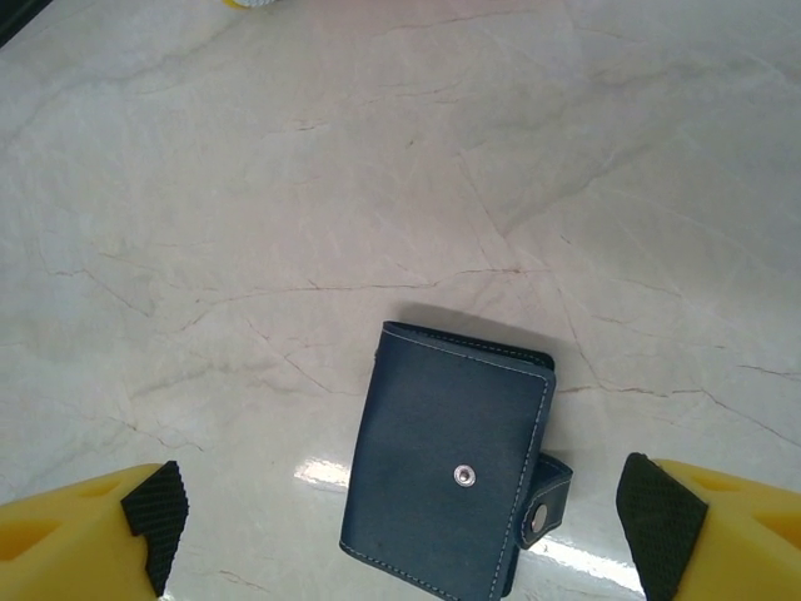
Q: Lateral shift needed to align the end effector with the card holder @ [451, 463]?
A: 2.1cm right
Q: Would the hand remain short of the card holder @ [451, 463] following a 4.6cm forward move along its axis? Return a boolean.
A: True
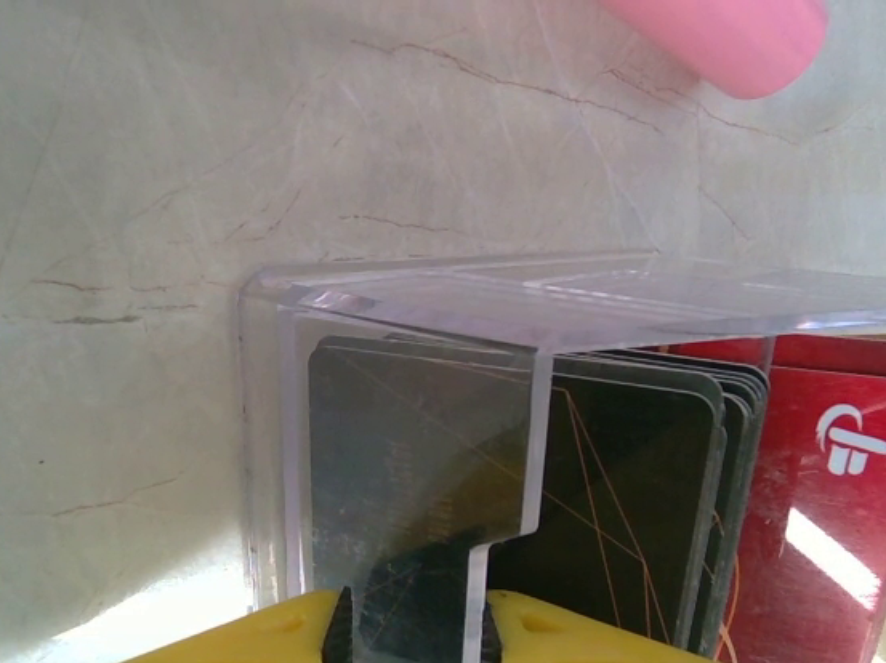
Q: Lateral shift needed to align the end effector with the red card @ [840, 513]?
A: 6.3cm right
